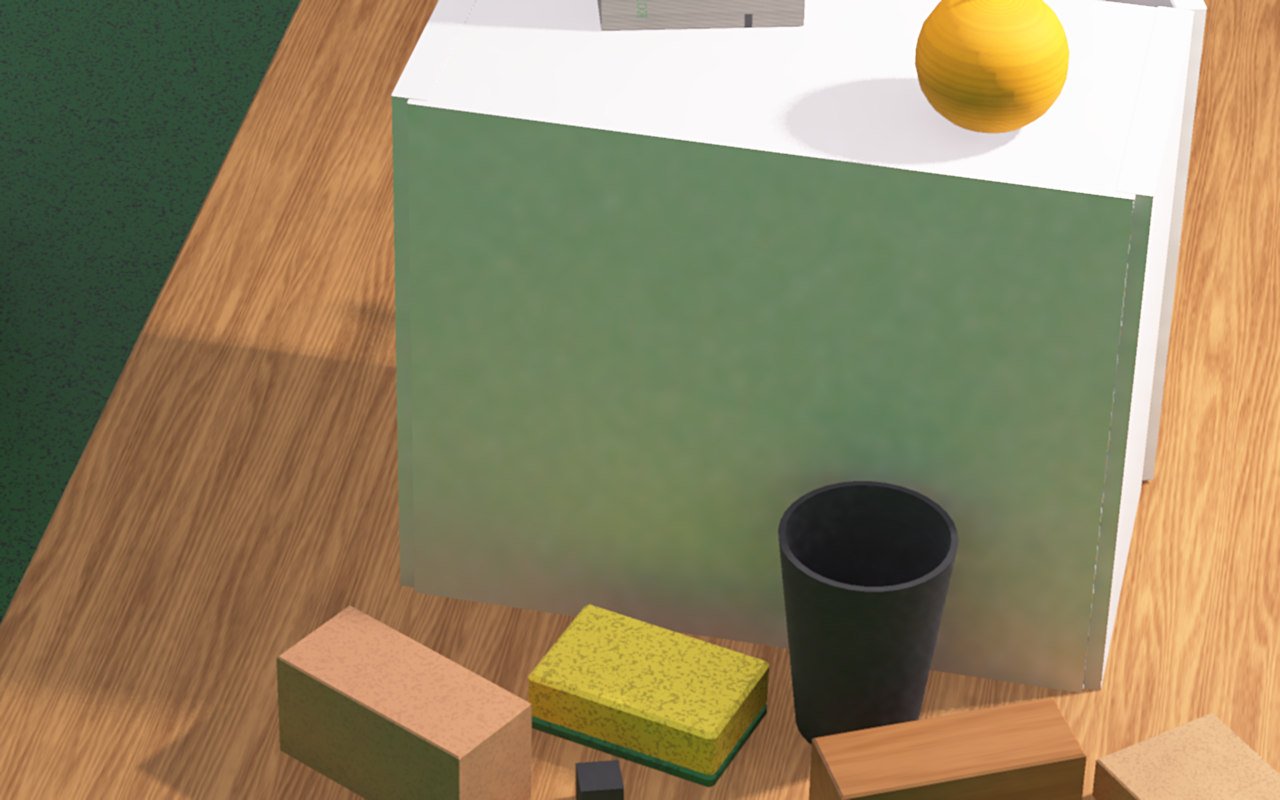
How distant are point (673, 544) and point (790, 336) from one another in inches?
5.12

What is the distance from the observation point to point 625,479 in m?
1.873

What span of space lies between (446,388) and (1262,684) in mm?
386

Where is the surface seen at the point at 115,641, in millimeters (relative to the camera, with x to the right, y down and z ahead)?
(-235, 108, 1904)

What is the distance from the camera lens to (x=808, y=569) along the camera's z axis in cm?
179.0

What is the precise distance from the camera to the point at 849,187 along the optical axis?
1.760m

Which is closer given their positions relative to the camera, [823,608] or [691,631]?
[823,608]

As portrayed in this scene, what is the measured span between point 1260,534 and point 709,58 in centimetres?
37.3

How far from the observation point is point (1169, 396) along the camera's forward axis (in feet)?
6.796

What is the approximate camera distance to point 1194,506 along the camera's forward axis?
2000mm

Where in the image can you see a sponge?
(649, 695)

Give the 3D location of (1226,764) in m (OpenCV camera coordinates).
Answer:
(0.250, 0.156, 1.817)

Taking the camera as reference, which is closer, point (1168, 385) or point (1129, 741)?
point (1129, 741)

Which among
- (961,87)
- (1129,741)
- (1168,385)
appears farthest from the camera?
(1168,385)

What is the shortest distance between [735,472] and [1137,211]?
8.95 inches

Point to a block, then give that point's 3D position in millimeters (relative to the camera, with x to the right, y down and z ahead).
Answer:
(599, 781), at (-17, 162, 1805)

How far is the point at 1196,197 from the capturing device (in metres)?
2.215

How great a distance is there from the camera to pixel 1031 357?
1790 millimetres

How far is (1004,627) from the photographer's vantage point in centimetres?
187.6
